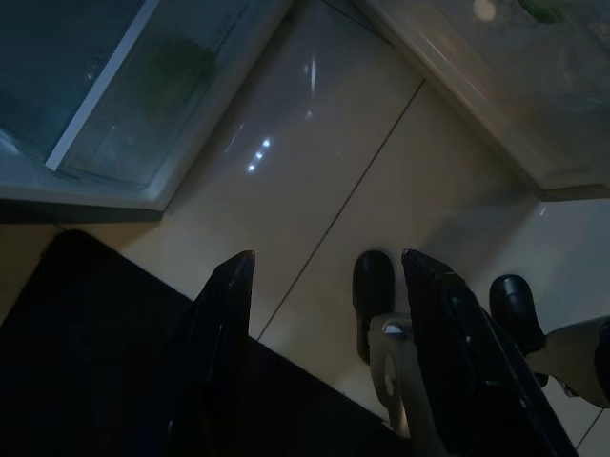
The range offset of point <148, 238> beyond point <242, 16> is 14.4 cm.
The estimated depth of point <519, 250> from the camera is 68.2 cm.
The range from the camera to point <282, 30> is 67.7 cm.
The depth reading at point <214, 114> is 60.7 cm.
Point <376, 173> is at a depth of 69.3 cm.
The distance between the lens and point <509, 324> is 66.6 cm.
